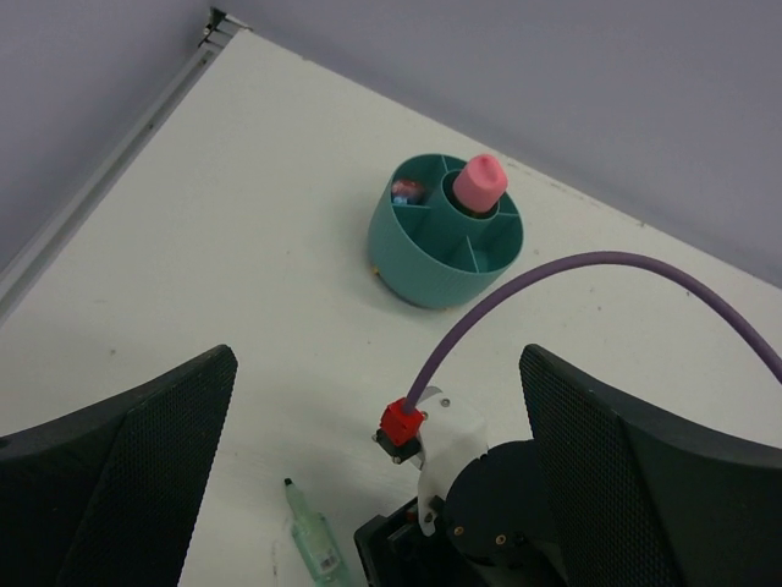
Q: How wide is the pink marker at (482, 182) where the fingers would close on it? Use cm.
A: 4.0 centimeters
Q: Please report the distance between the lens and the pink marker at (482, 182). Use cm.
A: 41.6 centimeters
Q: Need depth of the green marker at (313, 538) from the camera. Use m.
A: 0.363 meters
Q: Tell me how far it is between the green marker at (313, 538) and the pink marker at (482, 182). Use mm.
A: 321 millimeters
